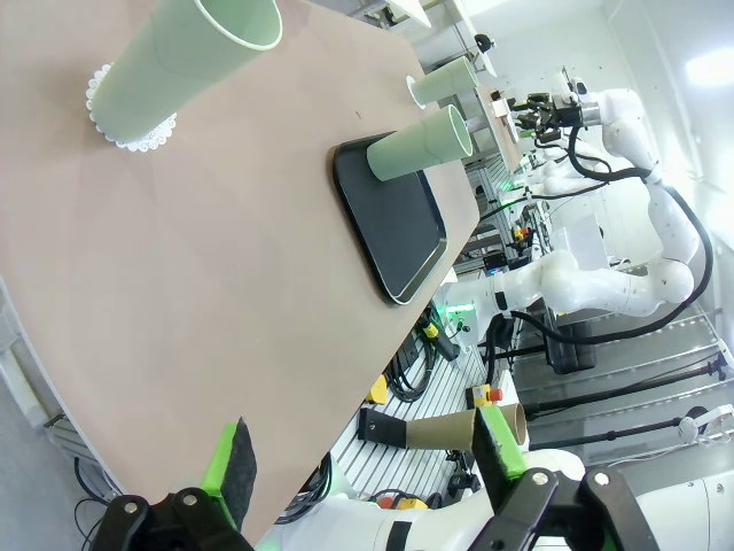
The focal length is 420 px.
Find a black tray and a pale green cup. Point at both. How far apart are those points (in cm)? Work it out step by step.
Black tray: pixel (393, 212), depth ≈ 70.5 cm
Pale green cup: pixel (437, 140), depth ≈ 58.2 cm
Difference in the image plane ≈ 10.6 cm
Depth difference = 70.5 − 58.2 = 12.3 cm
Straight-line distance = √(difference in the image plane² + depth difference²) = √(10.6² + 12.3²) = 16.2 cm
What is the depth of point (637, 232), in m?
4.05
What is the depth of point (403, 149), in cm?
61.4
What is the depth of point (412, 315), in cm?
67.5
